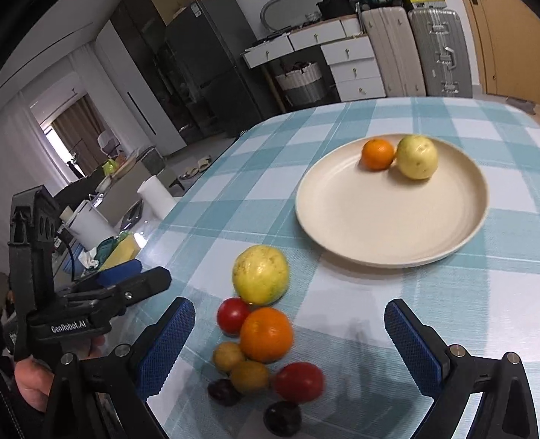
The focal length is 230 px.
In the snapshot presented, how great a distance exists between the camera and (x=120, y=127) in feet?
8.537

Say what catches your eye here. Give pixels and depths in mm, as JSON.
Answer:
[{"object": "plate", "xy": [354, 233], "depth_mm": 203}, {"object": "large yellow-green fruit", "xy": [260, 274], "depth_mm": 168}]

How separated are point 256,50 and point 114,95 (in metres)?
2.385

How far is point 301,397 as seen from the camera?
0.353 ft

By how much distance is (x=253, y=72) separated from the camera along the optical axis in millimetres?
1719

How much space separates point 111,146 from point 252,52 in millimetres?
3257

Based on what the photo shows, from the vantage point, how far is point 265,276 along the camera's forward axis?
0.168 meters

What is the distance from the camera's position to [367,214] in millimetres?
212

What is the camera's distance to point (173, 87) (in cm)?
214.8

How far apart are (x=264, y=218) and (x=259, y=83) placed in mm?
1939

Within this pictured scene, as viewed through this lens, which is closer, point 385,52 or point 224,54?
point 385,52

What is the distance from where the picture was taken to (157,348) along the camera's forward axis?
0.230ft

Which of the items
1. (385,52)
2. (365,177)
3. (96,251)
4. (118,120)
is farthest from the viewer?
(118,120)

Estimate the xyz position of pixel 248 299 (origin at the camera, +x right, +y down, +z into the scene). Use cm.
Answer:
(-1.7, 6.1, 17.0)

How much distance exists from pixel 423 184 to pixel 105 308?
29.1 centimetres

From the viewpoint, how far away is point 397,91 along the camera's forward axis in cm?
123.1

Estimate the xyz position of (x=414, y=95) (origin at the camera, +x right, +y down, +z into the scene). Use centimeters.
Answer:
(94.6, -87.4, 118.0)

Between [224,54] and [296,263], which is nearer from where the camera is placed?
[296,263]
